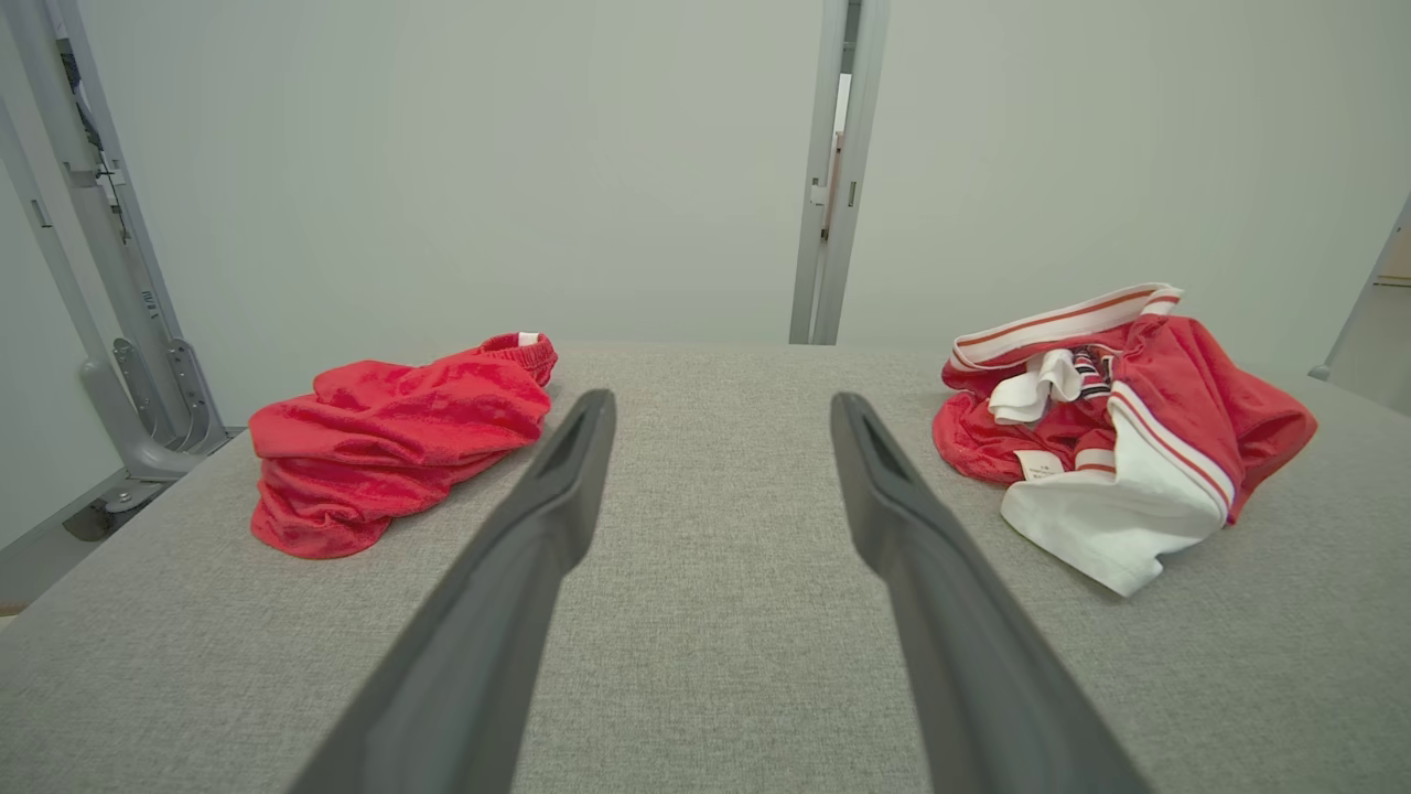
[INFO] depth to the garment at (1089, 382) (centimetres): 31.7
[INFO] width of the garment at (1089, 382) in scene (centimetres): 16.7
